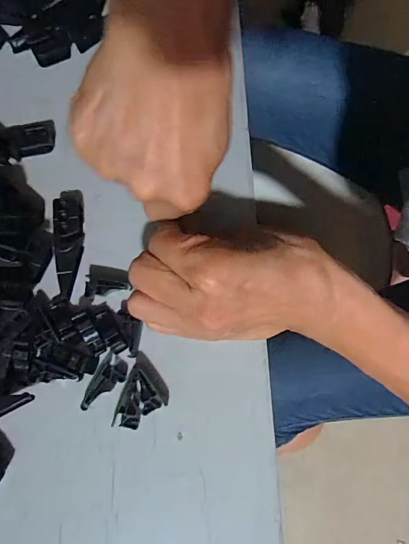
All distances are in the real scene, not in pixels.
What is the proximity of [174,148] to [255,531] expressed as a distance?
21.6 cm

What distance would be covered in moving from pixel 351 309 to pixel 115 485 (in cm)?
17.6

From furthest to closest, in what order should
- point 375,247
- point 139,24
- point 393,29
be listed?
point 393,29 → point 375,247 → point 139,24

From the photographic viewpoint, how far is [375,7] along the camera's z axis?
42.25 inches

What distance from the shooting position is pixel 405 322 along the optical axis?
0.229 meters

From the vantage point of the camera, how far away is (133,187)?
7.44 inches

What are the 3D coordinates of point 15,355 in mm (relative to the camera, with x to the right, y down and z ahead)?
(-112, 49, 226)

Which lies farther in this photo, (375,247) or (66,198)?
(375,247)

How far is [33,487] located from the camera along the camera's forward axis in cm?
22.7

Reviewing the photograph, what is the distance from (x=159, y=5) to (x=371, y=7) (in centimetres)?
120.8

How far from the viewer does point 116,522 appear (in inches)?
8.79

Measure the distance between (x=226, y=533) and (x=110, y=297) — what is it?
0.155 metres

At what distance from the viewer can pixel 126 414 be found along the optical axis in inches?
8.77

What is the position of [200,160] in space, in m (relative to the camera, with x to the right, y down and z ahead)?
(-0.002, -0.056, 0.193)

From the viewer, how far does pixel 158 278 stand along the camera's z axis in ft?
0.660

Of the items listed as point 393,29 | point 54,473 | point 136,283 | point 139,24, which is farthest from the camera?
point 393,29

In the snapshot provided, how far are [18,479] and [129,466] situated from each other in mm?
65

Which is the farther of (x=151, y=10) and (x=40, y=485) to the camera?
(x=40, y=485)

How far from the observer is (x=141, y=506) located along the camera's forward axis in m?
0.228

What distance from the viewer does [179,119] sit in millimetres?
181

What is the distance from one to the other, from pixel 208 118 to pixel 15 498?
0.238 m

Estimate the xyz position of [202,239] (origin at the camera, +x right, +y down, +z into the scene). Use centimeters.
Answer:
(-0.1, -1.7, 19.4)

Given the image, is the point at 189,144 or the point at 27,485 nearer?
the point at 189,144
